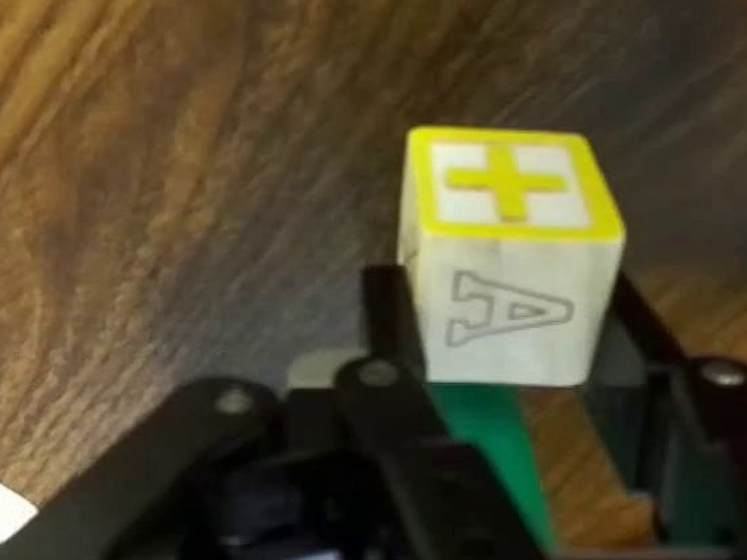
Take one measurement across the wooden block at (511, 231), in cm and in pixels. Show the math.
True span: about 4.1 cm
Endpoints: (506, 383), (515, 132)
Span in pixels = sqrt((515 - 506)^2 + (383 - 132)^2) = 251 px
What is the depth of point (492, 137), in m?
0.162
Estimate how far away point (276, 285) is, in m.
0.215
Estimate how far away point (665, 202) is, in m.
0.202
